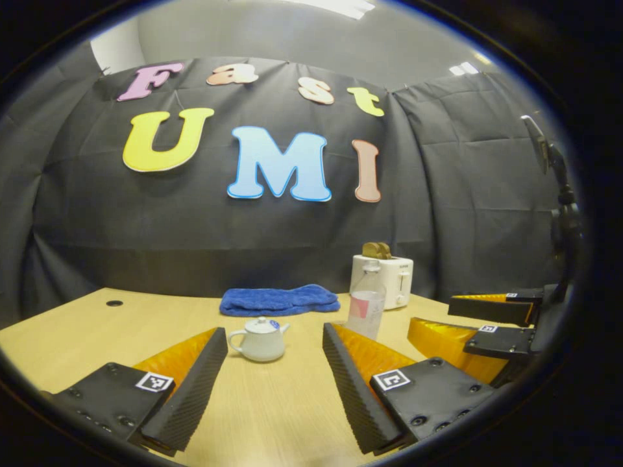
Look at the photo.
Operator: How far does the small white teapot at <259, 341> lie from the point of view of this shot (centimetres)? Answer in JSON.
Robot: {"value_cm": 29.4}
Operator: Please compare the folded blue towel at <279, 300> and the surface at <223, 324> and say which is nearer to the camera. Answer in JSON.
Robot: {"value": "surface at <223, 324>"}
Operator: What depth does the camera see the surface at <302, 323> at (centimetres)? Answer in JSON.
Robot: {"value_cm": 48.4}
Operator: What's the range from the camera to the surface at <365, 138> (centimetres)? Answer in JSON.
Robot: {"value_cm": 86.6}
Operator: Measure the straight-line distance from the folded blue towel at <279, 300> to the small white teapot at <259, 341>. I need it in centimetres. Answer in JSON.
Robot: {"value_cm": 28.1}
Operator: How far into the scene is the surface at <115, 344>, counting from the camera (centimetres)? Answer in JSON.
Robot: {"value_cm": 19.7}
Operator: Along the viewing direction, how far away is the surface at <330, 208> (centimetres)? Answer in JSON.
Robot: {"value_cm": 77.3}
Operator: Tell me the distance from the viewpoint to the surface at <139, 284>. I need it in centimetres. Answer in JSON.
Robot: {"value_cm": 51.1}
